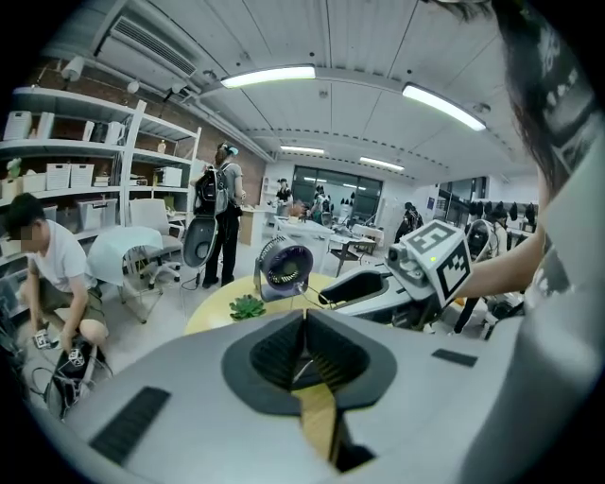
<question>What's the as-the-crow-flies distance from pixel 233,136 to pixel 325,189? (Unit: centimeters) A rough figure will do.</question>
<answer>320 centimeters</answer>
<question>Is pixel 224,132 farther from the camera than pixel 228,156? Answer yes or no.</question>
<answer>yes</answer>
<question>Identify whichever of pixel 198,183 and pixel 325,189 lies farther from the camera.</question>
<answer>pixel 325,189</answer>
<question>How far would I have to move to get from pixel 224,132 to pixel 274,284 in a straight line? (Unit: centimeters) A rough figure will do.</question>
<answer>387 centimeters</answer>
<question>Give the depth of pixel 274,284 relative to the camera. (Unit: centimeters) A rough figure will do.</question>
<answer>39 centimeters</answer>
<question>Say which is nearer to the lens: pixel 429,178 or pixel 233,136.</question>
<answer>pixel 233,136</answer>
